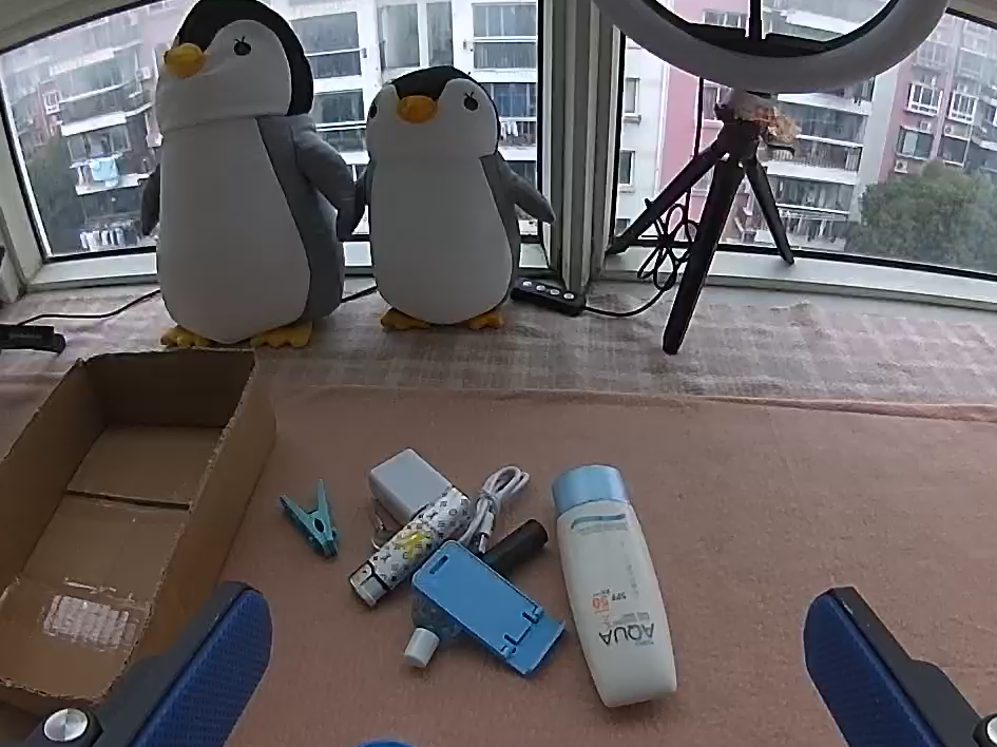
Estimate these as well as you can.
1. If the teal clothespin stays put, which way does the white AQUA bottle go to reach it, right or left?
left
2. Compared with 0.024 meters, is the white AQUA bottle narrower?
no
